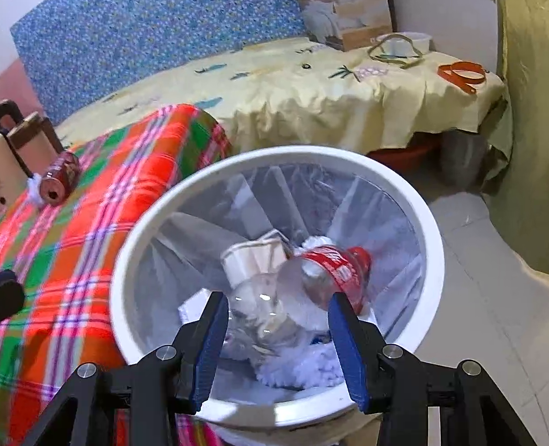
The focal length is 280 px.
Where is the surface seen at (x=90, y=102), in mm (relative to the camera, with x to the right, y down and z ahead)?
(-1074, -718, 1248)

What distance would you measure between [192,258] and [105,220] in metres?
0.10

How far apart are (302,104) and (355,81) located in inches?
6.18

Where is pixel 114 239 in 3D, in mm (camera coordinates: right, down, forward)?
(-148, 14, 225)

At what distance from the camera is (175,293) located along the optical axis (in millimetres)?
232

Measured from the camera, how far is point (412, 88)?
0.58m

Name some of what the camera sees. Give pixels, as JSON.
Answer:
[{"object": "clear bottle", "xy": [327, 274]}]

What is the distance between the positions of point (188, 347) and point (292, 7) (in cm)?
163.0

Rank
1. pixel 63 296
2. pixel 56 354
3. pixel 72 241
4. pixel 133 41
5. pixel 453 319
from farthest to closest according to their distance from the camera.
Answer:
pixel 133 41
pixel 453 319
pixel 72 241
pixel 63 296
pixel 56 354

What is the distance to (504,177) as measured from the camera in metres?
0.66

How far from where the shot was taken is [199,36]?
119.5 cm

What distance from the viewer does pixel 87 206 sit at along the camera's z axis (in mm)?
284

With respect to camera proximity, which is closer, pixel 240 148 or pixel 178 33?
pixel 240 148

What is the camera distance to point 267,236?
30.9cm

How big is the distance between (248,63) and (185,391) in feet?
3.97

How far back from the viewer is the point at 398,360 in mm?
70

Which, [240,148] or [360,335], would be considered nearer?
[360,335]

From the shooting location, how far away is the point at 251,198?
0.29 metres
